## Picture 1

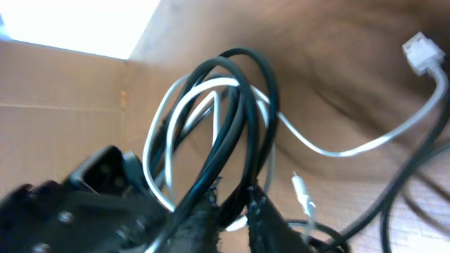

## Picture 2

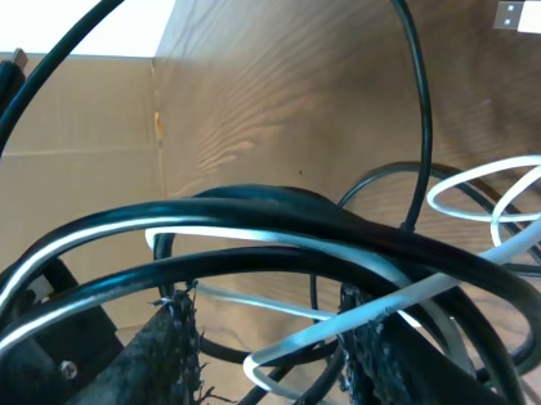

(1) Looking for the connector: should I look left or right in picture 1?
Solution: right
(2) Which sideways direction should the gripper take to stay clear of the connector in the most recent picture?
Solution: left
